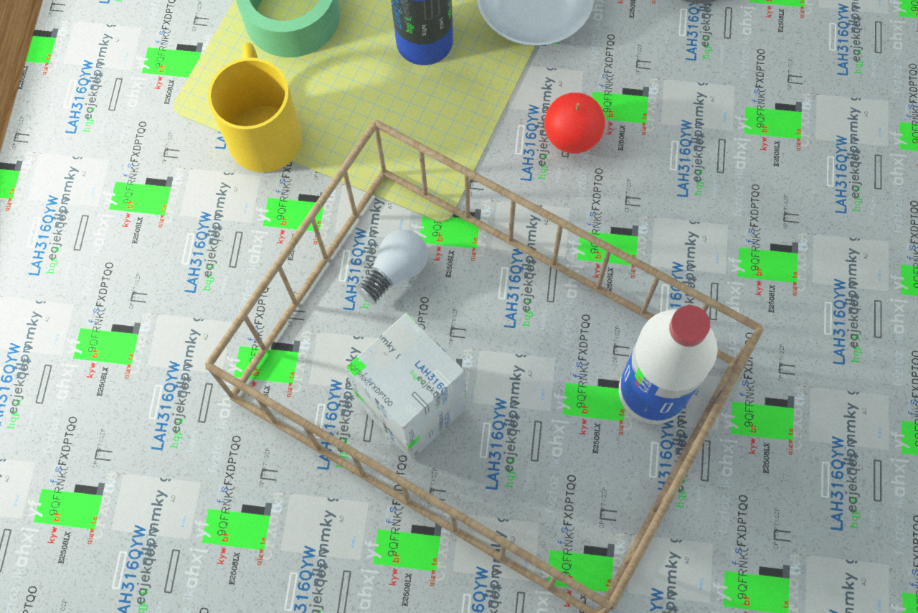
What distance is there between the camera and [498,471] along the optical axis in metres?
1.053

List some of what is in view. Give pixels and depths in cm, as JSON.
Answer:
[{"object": "box", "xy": [408, 385], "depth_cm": 94.6}, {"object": "bulb", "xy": [394, 263], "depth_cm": 107.6}]

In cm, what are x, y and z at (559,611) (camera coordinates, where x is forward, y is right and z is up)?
(101.2, 8.8, -26.9)

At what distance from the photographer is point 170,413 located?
1076mm

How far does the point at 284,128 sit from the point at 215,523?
0.376 meters

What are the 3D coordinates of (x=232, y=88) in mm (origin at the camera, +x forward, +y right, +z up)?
(1123, -222, 213)

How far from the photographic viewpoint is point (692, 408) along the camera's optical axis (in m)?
1.070

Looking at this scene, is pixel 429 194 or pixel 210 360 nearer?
pixel 210 360

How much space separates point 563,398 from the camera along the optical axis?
107.5 centimetres

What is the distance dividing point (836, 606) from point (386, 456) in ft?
1.383

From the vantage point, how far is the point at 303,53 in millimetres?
1194

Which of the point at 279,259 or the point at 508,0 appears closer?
the point at 279,259

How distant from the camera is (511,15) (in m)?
1.205

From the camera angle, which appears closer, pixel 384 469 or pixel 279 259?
pixel 384 469

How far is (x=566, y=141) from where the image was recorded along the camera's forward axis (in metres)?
1.119

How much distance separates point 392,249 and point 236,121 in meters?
0.232

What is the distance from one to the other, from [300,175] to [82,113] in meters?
0.240

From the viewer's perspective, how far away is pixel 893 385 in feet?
3.527
